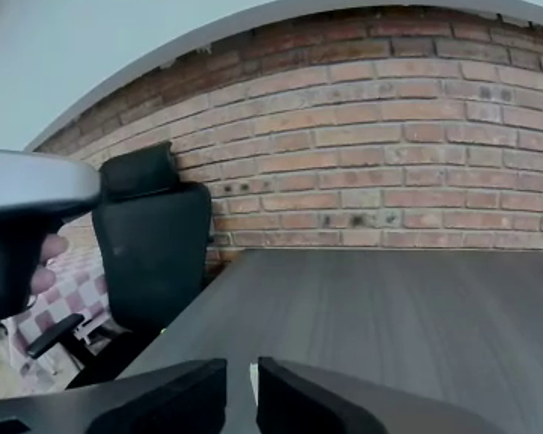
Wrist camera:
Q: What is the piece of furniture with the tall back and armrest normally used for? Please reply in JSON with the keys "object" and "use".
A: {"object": "office chair", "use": "sitting on, usually while working at a desk"}
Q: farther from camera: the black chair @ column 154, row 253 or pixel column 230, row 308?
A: the black chair @ column 154, row 253
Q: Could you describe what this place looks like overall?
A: A dark grey tabletop stretches away toward a wall of reddish-brown bricks, with a pale surface above it. An office chair stands to the left near some pink and white checkered material, and part of a hand shows at the left edge beside a light and dark object. Two black gripper tips reach in from the bottom.
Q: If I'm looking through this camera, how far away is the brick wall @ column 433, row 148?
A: 538 mm
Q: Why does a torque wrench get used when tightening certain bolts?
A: It lets you tighten a bolt to a set torque, so it ends up neither too loose nor overtightened.
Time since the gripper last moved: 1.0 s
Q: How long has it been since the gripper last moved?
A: 1.0 s
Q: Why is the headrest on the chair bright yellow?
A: The headrest isn't yellow; it's black.
